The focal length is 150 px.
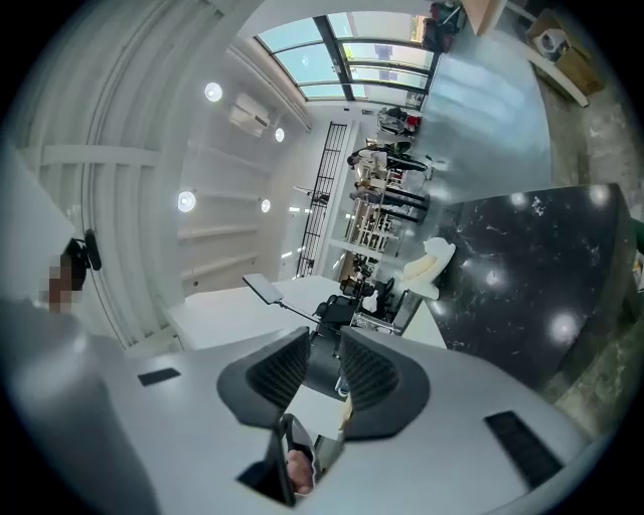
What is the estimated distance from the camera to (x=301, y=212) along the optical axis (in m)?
6.57

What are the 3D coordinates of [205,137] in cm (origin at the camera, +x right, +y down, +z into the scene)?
(-341.1, -339.5, 311.0)

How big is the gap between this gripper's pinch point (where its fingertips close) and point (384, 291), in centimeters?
184.7

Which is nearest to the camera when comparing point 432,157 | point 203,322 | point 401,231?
point 203,322

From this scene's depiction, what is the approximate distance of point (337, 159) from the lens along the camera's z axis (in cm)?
573.3

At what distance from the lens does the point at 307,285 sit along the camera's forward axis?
451.2 centimetres

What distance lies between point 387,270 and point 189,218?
6224 mm

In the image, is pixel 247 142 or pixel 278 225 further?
pixel 278 225

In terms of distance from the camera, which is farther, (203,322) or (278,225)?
(278,225)

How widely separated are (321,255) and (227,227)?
13.124 feet

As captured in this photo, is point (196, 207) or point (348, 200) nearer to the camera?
point (196, 207)

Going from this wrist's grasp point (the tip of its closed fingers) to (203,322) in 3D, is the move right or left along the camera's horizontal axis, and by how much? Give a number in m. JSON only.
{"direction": "left", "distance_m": 1.264}

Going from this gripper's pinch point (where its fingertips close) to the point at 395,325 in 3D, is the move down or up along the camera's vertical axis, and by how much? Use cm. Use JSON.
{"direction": "down", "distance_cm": 25.3}

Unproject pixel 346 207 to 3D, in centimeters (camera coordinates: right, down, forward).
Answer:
(102.0, -197.0, 632.0)

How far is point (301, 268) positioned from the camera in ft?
23.91

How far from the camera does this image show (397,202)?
7.455 feet

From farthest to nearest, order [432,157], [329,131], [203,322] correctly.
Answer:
1. [329,131]
2. [432,157]
3. [203,322]

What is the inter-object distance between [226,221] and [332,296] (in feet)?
15.81

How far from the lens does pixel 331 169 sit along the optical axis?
593.6cm

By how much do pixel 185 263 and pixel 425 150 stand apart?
762.0 centimetres

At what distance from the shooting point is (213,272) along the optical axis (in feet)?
16.85

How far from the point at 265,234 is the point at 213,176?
3.23 meters

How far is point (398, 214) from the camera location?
8.502 ft

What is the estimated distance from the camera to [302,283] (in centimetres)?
459.0

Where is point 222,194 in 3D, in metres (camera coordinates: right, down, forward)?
(-3.474, -2.052, 4.539)

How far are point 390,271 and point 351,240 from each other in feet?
10.68

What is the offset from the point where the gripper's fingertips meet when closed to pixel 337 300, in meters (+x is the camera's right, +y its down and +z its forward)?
(0.317, 0.928, 2.995)
